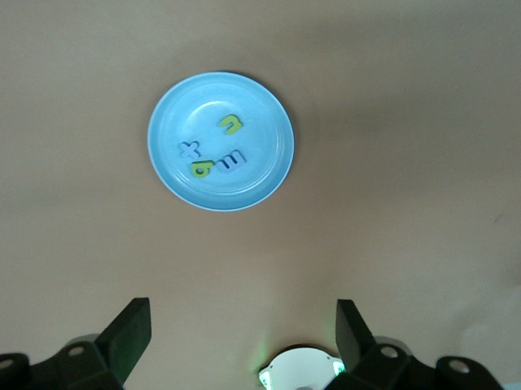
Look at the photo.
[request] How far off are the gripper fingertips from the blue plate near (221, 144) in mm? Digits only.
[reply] 324
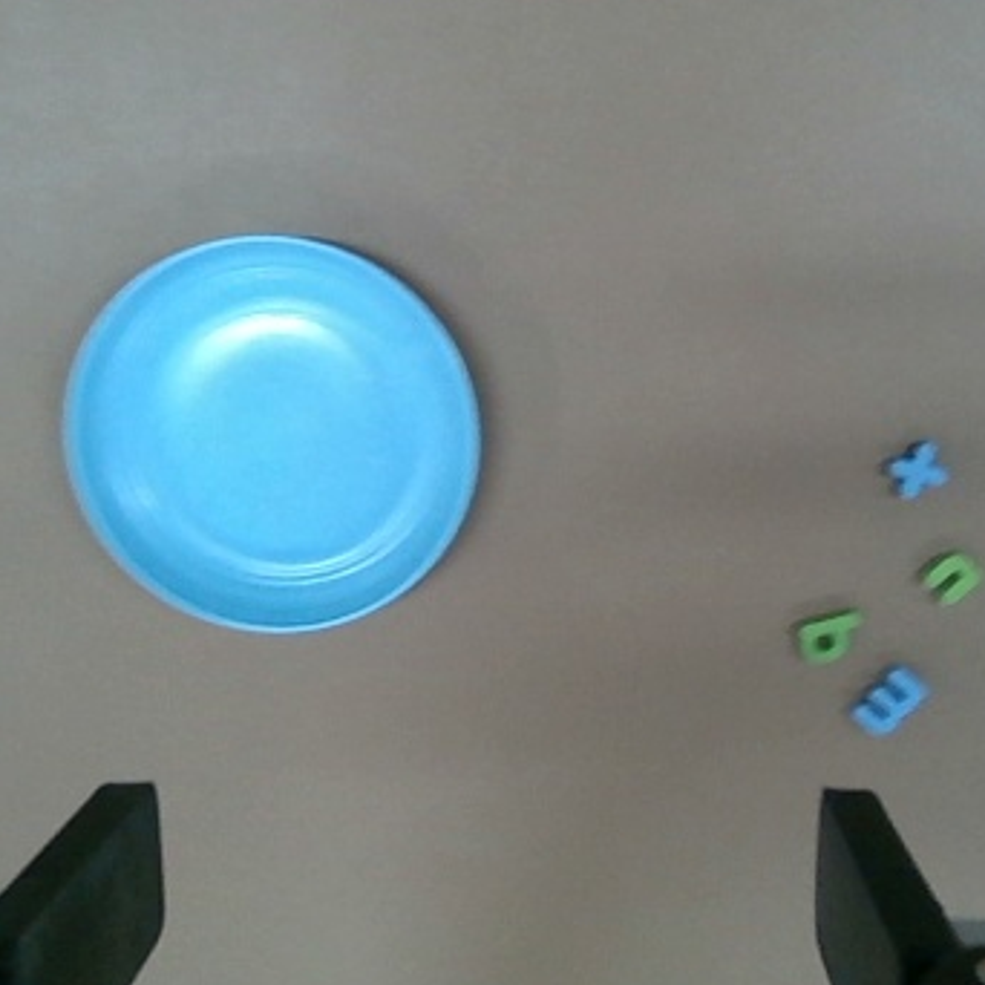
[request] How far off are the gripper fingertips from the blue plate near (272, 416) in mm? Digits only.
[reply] 429
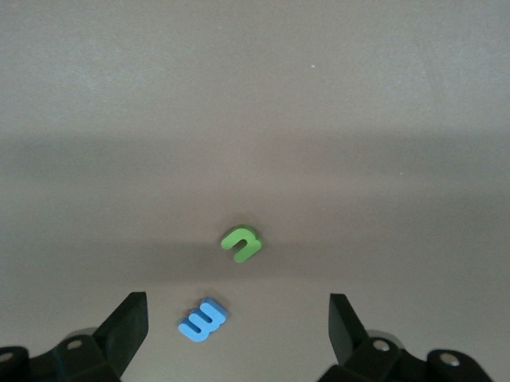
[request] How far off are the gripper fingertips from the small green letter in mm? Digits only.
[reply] 71
